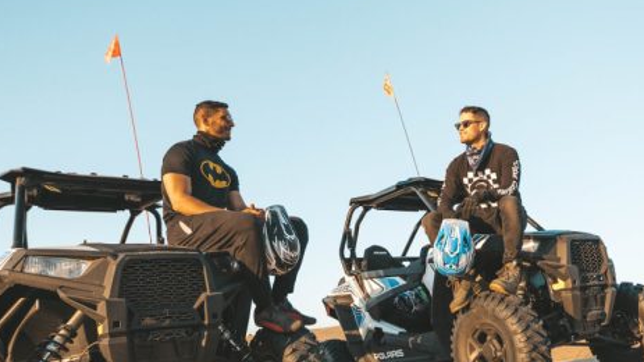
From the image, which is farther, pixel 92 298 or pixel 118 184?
pixel 118 184

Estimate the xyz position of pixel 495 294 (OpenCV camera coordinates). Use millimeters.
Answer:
(1434, 935, 5043)

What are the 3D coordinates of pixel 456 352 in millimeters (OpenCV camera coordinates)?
(1151, 1466, 5213)

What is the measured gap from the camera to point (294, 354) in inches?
165

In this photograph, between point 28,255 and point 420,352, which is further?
point 420,352

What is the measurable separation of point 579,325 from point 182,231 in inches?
137

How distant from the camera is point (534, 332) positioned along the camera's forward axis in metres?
4.66

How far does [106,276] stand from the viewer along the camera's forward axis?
12.0ft

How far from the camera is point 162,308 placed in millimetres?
3760

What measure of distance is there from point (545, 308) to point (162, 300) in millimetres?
3664

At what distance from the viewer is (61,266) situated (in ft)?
12.6

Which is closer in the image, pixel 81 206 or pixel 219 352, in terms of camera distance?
pixel 219 352

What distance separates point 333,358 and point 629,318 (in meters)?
3.00

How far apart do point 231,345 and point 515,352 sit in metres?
2.13

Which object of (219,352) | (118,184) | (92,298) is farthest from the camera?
(118,184)

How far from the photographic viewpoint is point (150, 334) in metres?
3.67

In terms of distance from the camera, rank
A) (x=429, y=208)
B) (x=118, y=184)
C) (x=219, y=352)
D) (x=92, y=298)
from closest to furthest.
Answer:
(x=92, y=298), (x=219, y=352), (x=118, y=184), (x=429, y=208)

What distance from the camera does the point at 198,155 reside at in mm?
4823

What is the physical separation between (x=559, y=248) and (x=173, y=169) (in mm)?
3385

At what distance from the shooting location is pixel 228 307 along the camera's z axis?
436cm

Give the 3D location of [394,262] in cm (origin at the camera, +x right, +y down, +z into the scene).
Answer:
(86, 97, 737)

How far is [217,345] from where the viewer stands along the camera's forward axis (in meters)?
3.99

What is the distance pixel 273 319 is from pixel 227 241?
2.04 feet
